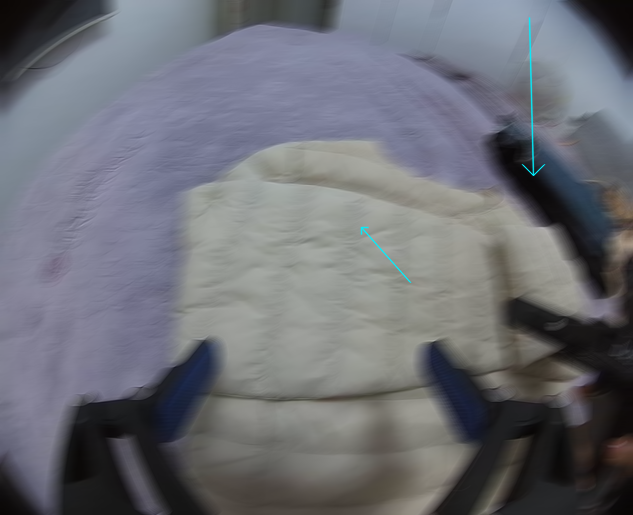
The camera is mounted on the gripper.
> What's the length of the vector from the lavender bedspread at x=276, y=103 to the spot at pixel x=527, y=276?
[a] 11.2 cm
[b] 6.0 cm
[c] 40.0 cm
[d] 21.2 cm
c
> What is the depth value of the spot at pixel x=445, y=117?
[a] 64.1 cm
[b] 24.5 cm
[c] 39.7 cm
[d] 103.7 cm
c
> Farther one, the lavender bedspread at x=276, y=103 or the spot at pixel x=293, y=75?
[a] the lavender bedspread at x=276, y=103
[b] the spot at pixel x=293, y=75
b
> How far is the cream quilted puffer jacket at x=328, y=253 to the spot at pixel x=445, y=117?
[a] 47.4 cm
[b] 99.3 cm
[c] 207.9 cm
a
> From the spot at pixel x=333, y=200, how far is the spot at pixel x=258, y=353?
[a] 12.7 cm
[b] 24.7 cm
a
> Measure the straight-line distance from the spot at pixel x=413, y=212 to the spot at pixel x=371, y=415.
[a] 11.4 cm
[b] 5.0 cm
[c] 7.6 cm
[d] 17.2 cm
d
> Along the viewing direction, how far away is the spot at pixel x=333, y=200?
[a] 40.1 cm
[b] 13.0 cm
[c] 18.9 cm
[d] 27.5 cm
c
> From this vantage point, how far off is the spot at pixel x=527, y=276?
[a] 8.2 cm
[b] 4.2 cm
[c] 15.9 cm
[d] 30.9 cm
c
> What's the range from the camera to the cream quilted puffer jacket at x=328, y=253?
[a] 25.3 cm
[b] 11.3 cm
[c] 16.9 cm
c
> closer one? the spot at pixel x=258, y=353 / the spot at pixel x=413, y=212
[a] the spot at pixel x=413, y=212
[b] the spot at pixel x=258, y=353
b
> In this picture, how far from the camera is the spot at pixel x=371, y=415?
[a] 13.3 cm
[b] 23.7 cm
a
